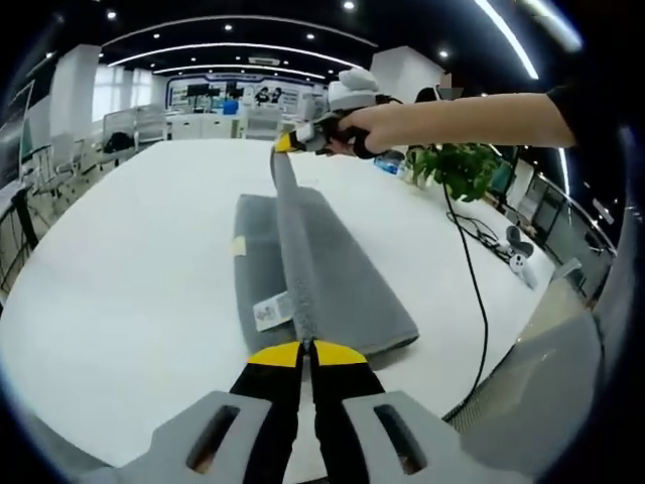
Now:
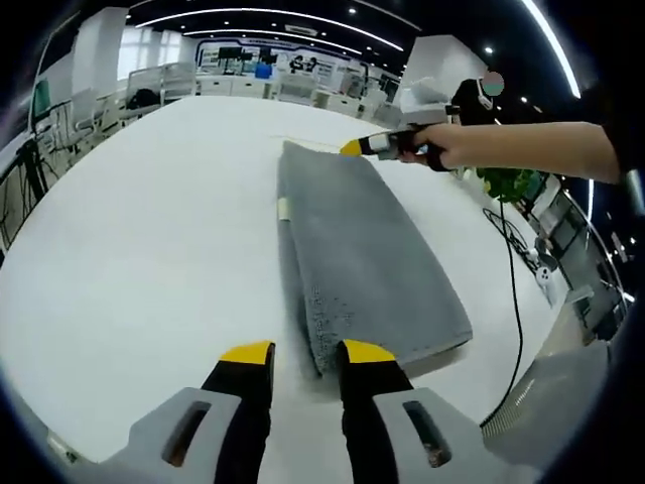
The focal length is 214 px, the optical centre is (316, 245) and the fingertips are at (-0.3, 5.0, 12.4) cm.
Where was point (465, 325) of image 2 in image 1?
[408, 326]
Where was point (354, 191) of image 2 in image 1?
[300, 222]
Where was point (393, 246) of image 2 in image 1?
[332, 265]
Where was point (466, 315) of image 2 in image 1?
[410, 318]
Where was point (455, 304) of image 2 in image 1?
[397, 310]
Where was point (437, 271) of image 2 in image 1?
[379, 284]
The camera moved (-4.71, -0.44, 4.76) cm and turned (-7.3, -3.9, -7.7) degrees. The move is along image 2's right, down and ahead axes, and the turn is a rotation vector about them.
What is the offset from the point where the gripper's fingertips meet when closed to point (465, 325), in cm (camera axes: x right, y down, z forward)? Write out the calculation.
Same point in image 1: (408, 326)
Lens distortion: too large to triangulate
Depth ≈ 15.9 cm
Right of the camera ≈ 14.4 cm
Down from the camera ≈ 7.7 cm
Offset = (right, down, depth) - fingertips = (14.4, 7.7, 15.9) - (-0.3, 5.0, 12.4) = (14.7, 2.7, 3.5) cm
Between the fingers? no
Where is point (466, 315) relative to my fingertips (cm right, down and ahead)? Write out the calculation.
Same point in image 1: (410, 318)
Lens distortion: too large to triangulate
Depth ≈ 16.7 cm
Right of the camera ≈ 14.9 cm
Down from the camera ≈ 6.9 cm
Offset = (right, down, depth) - fingertips = (14.9, 6.9, 16.7) - (-0.3, 5.0, 12.4) = (15.2, 1.9, 4.3) cm
Between the fingers? no
